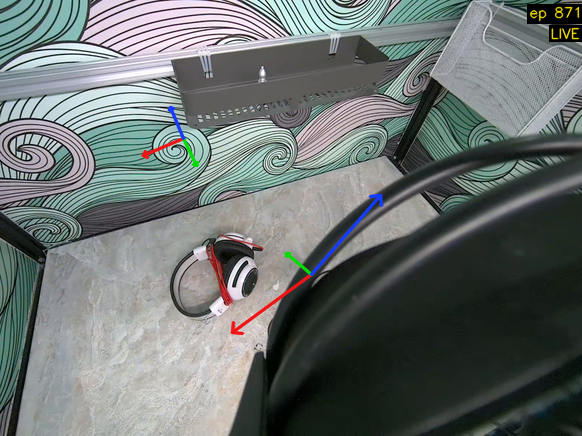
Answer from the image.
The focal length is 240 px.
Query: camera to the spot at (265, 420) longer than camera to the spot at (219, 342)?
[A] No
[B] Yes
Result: A
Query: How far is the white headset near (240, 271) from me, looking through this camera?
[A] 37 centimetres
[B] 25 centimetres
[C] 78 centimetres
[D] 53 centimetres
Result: D
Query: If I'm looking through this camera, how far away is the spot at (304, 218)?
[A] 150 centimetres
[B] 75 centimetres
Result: B
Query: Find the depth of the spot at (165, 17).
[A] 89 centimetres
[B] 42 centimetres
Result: B
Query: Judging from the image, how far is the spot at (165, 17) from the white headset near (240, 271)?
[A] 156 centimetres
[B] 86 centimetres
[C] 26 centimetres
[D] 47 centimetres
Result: D
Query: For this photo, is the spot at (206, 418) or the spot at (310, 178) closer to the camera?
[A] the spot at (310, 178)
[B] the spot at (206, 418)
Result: B
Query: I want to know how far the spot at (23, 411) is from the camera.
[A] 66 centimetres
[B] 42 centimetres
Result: B
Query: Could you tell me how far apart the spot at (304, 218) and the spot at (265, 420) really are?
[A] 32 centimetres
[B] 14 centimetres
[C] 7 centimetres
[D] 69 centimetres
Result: D
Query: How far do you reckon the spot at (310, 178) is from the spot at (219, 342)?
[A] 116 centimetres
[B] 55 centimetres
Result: B
